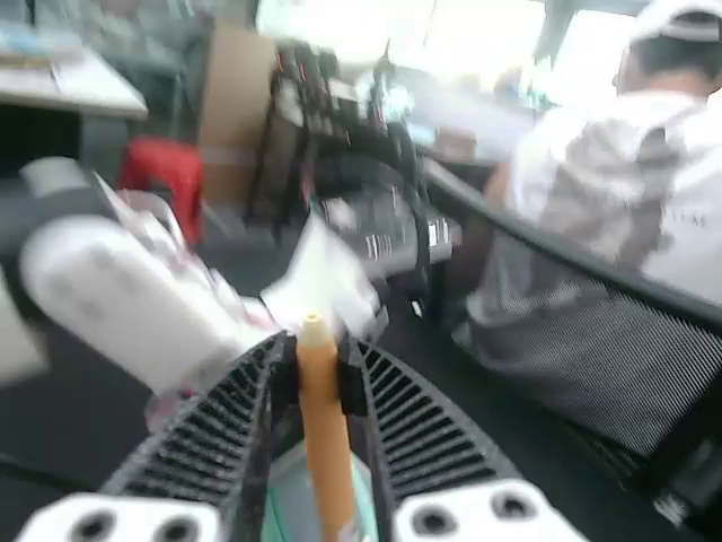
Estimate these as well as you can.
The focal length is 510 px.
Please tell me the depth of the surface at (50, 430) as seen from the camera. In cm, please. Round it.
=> 33
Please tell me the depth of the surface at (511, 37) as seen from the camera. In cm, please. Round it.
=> 247
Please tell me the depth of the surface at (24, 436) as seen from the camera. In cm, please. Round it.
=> 32
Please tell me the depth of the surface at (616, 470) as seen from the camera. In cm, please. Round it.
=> 46
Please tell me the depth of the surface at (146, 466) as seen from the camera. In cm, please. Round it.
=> 8
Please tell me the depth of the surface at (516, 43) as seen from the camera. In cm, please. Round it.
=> 247
